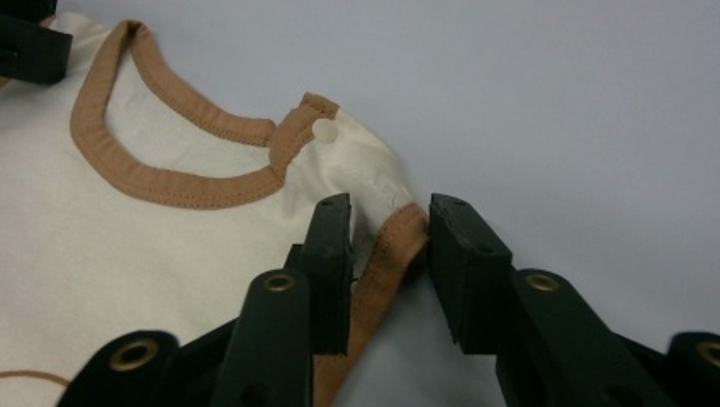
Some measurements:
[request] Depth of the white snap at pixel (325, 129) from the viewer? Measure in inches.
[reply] about 4.6 inches
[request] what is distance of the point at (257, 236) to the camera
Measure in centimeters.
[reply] about 10.3 centimeters
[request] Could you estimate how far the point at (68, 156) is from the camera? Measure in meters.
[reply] about 0.144 meters
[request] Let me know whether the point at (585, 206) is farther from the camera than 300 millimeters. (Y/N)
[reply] N
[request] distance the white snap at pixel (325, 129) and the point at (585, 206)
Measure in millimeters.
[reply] about 85 millimeters
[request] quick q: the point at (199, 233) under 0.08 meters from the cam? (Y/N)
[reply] N
